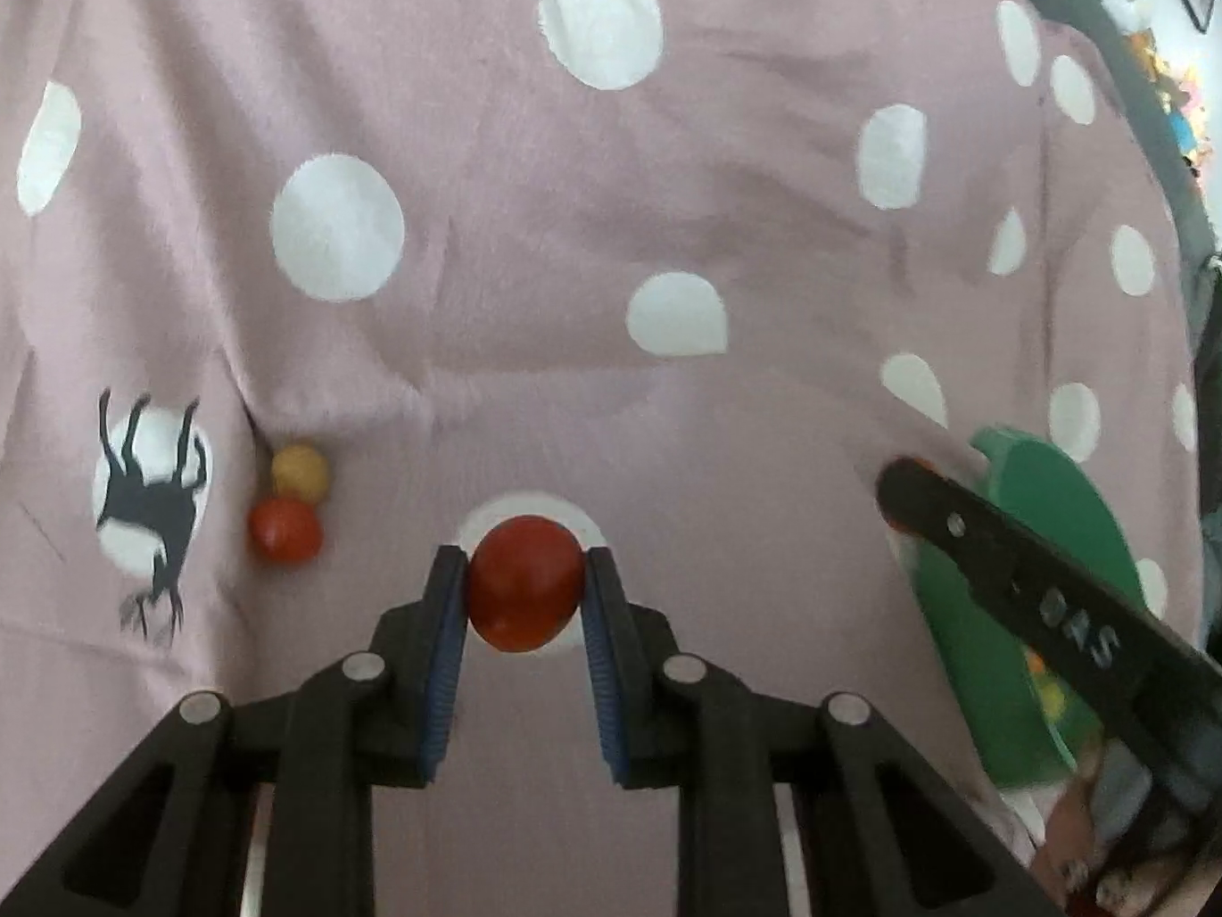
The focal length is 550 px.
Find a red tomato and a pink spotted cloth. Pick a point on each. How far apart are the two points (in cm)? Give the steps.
Red tomato: pixel (526, 570), depth: about 10.9 cm
Pink spotted cloth: pixel (596, 192), depth: about 26.3 cm
Offset in the image plane: about 15.4 cm
Depth offset = 26.3 - 10.9 = 15.4 cm
Straight-line distance = sqrt(offset in the image plane^2 + depth offset^2) = sqrt(15.4^2 + 15.4^2) = 21.8 cm
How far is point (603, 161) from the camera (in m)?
0.250
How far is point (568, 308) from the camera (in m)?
0.292
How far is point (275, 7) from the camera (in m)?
0.178
